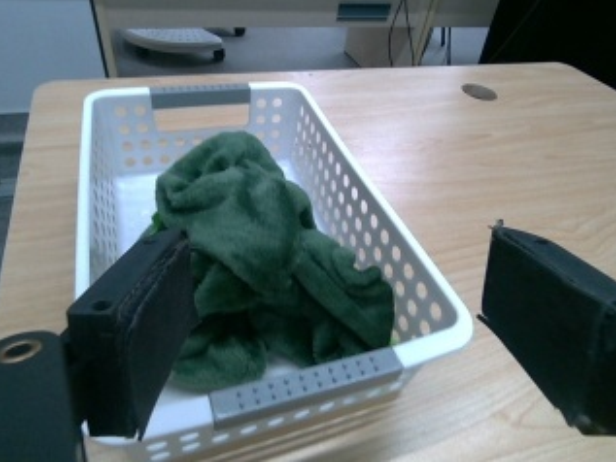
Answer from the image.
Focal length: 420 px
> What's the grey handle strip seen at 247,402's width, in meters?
To grasp the grey handle strip seen at 247,402, the gripper must open about 0.014m.
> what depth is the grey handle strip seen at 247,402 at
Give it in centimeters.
The range from the camera to the grey handle strip seen at 247,402 is 15.9cm.
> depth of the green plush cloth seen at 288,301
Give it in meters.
The depth of the green plush cloth seen at 288,301 is 0.238m.
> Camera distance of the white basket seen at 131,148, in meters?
The estimated depth of the white basket seen at 131,148 from the camera is 0.344m.
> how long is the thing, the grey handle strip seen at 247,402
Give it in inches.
Judging from the image, the grey handle strip seen at 247,402 is about 3.1in long.
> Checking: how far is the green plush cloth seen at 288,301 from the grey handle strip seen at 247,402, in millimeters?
A straight line from the green plush cloth seen at 288,301 to the grey handle strip seen at 247,402 would be 84mm long.
